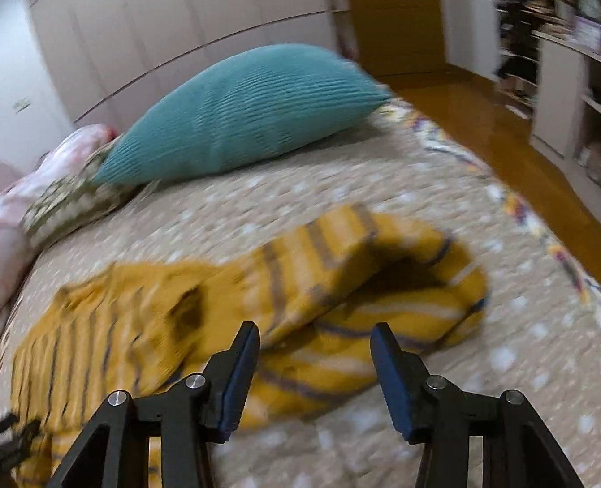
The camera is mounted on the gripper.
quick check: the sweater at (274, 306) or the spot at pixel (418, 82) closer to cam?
The sweater at (274, 306), by the look of it.

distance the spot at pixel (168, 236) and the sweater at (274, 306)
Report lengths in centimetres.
The distance is about 20.3cm.

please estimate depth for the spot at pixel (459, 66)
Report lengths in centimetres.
Roughly 206.0cm from the viewpoint.

